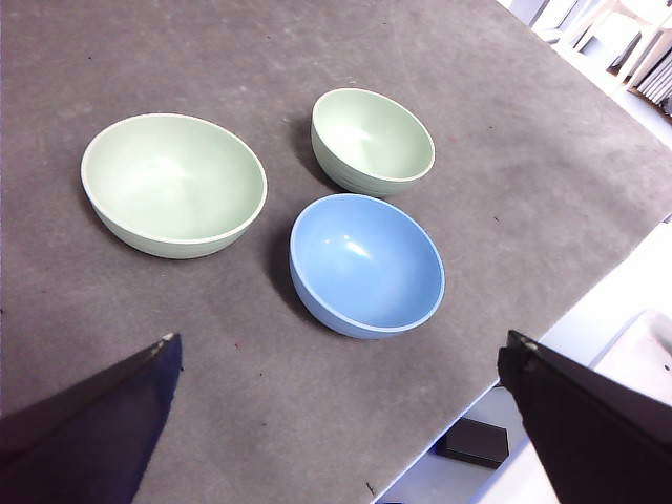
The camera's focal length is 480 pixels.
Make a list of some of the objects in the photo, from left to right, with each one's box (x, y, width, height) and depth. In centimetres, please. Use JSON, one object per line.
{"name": "light green bowl", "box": [81, 113, 186, 145], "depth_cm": 43.0}
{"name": "blue bowl", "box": [290, 194, 155, 145], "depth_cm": 45.1}
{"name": "light green bowl", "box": [312, 88, 123, 108], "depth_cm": 56.7}

